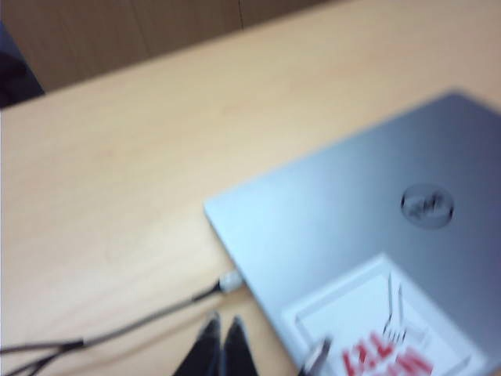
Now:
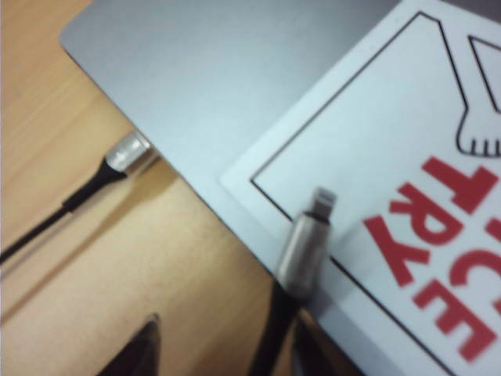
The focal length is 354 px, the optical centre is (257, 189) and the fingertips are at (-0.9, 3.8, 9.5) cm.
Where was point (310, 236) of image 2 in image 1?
[319, 356]
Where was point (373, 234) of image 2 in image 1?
[344, 359]
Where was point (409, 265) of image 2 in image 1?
out of view
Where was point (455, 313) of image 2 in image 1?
out of view
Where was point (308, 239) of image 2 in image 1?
[318, 357]
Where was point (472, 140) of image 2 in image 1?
[389, 332]
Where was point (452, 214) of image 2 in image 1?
[375, 359]
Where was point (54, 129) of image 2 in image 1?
[181, 246]
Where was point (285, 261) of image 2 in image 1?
[308, 364]
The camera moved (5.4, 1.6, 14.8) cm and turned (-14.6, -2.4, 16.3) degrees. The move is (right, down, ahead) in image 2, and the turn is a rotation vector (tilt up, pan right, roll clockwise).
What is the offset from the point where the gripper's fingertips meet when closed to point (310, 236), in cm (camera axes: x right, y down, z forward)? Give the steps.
Match in image 1: (319, 356)
Lens distortion: small
Without the rotation = (319, 356) rotated by (14.6, 2.4, -16.3) degrees = (359, 234)
Shift in x = 359 − 310 = 49 px
Pixels from centre = 359 − 257 = 102 px
Depth = (focal length × move right − pixels from centre × move ahead) ÷ shift = (354 × 5.4 − 102 × 14.8) ÷ 49 = (1911.6 − 1509.6) ÷ 49 = 402 ÷ 49 = 8.2 cm
Right of the camera = (x − centre x) × depth ÷ focal length = (310 − 257) × 8.2 ÷ 354 = 1.2 cm
Down from the camera = (y − centre y) × depth ÷ focal length = (236 − 189) × 8.2 ÷ 354 = 1.1 cm
From the fingertips = (right, down, depth) − fingertips = (1.2, 1.1, 8.2) − (-0.9, 3.8, 9.5) = (2.1, -2.7, -1.3) cm
Between the fingers? no
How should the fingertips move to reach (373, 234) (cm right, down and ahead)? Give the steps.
Match in image 1: (344, 359)
Lens distortion: small
Without the rotation = (344, 359) rotated by (14.6, 2.4, -16.3) degrees = (382, 230)
Shift in x = 382 − 373 = 9 px, too small to triangulate
Depth by eye ≈ 9.1 cm
Right of the camera = (x − centre x) × depth ÷ focal length = (373 − 257) × 9.1 ÷ 354 = 3.0 cm
Down from the camera = (y − centre y) × depth ÷ focal length = (234 − 189) × 9.1 ÷ 354 = 1.2 cm
From the fingertips = (right, down, depth) − fingertips = (3.0, 1.2, 9.1) − (-0.9, 3.8, 9.5) = (3.9, -2.6, -0.4) cm
Between the fingers? no
